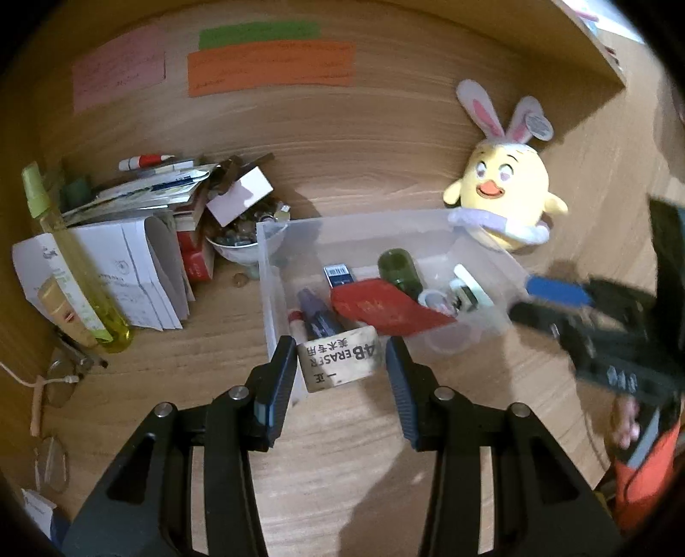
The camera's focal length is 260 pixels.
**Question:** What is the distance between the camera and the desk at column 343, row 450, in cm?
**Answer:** 17.2 cm.

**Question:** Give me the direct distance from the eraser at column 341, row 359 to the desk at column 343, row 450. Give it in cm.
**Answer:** 11.0 cm.

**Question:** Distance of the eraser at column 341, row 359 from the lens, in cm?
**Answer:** 11.9 cm.

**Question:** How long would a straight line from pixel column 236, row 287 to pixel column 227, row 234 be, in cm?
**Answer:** 6.4 cm.

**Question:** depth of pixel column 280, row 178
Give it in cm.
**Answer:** 33.7 cm.

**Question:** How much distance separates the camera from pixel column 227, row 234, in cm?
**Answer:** 27.5 cm.

